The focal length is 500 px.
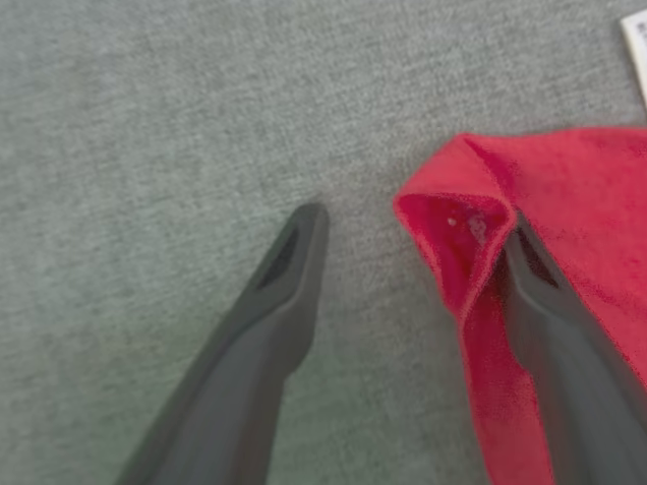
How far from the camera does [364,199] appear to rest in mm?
97

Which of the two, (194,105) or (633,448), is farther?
(194,105)

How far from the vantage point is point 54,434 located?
0.115 metres

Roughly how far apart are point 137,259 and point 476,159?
0.070m

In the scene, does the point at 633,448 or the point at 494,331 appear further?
the point at 494,331

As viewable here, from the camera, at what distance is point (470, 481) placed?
0.325 ft

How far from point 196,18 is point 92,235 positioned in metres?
0.048

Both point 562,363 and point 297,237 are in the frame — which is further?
point 297,237

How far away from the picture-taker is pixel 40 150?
0.110m

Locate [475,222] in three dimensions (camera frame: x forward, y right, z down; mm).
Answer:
(95, 30, -4)

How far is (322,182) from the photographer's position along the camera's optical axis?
9.9 cm

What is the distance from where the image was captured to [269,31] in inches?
3.87

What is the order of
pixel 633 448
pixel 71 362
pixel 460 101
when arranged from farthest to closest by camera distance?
pixel 71 362
pixel 460 101
pixel 633 448

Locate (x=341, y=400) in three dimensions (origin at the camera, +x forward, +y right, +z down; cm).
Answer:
(10.2, 0.4, 3.1)

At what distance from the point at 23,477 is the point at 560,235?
120mm

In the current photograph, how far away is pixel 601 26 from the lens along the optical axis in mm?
84

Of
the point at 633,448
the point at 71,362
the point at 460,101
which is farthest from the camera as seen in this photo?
the point at 71,362

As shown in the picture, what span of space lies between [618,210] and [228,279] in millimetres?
79

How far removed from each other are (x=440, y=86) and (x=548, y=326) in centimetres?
4.9

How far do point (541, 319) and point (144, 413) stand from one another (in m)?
0.080

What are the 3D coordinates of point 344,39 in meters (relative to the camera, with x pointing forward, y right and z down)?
(0.095, 0.004, -0.040)

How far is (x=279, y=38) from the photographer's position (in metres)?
0.098

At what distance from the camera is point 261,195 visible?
101 millimetres
